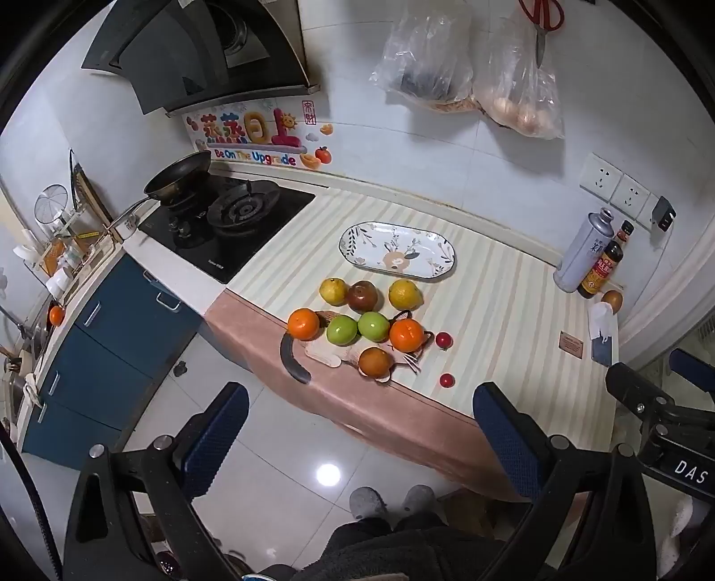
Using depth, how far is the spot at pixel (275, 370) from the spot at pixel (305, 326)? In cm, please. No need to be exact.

~11cm

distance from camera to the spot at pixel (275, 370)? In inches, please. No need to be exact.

~21in

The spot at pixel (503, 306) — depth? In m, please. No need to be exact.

~0.56m

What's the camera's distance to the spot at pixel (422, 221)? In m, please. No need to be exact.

~0.73m

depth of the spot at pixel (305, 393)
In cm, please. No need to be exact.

~54cm

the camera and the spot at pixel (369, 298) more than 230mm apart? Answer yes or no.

yes

